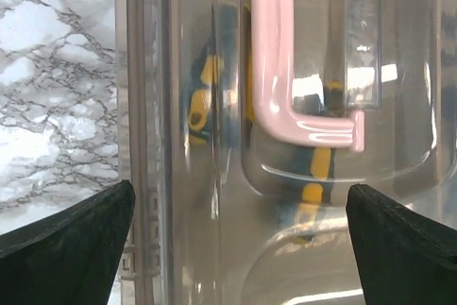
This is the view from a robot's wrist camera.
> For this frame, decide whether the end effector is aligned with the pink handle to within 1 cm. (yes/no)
No.
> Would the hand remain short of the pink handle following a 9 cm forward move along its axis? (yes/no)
No.
